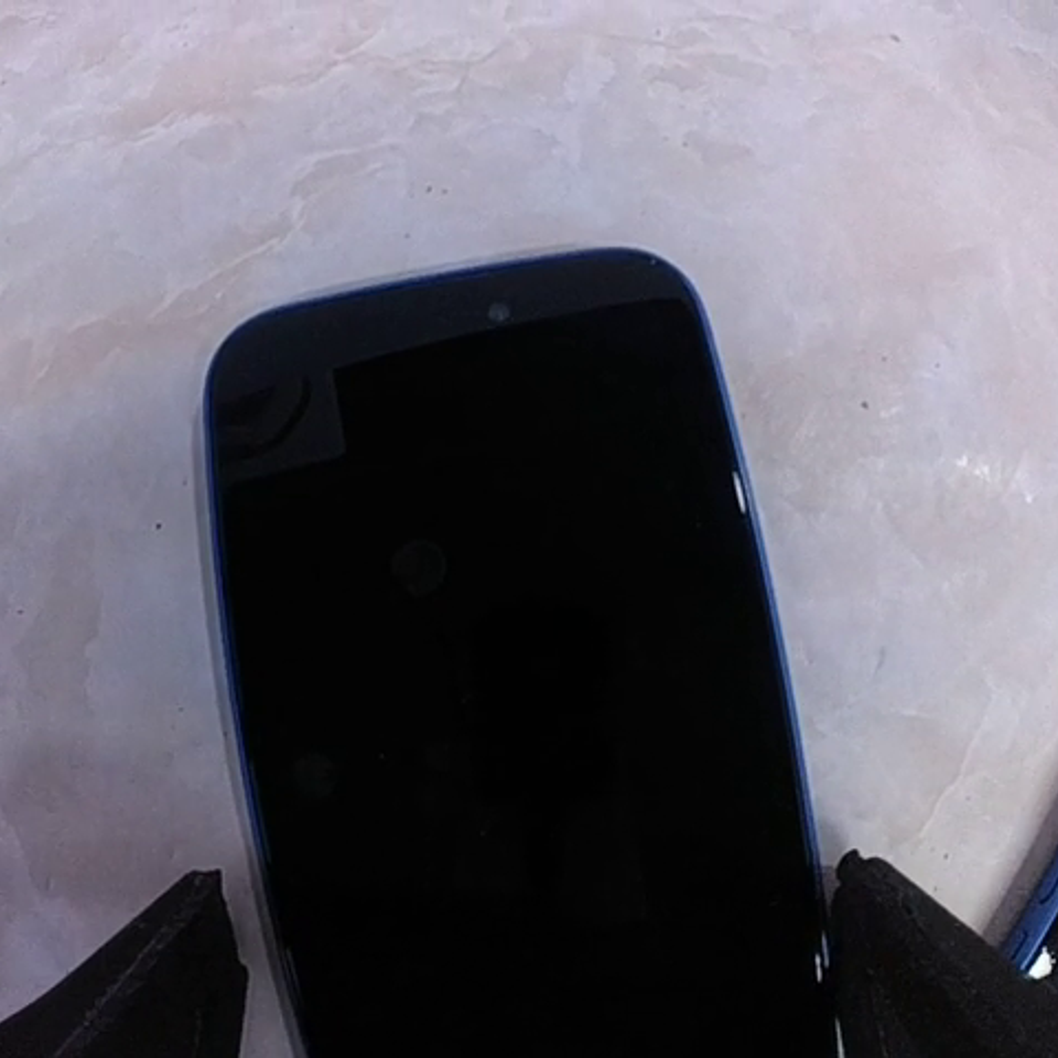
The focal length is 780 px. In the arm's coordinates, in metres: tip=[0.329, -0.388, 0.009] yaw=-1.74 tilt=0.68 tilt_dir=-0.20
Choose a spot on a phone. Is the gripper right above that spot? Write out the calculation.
Phone: at (525, 783)
Going straight down, the gripper lands at: (534, 914)
Gap right in the picture ≈ -0.001 m
Gap up in the picture ≈ 0.018 m
Picture right, in the arm's axes = (cos(yaw), sin(yaw)) = (cos(-1.74), sin(-1.74)) = (-0.168, -0.986)
Picture up, in the arm's axes = (-sin(yaw), cos(yaw)) = (0.986, -0.168)
Move = gap right · picture right + gap up · picture up = -0.001 · (-0.168, -0.986) + 0.018 · (0.986, -0.168) = (0.018, -0.002) m
Goal = tip + move = (0.329, -0.388) + (0.018, -0.002) = (0.347, -0.390) m
Length of the move = √(0.018² + (-0.002)²) = 0.018 m
Lined up (within 0.02 m)? 0.018 < 0.02, so yes
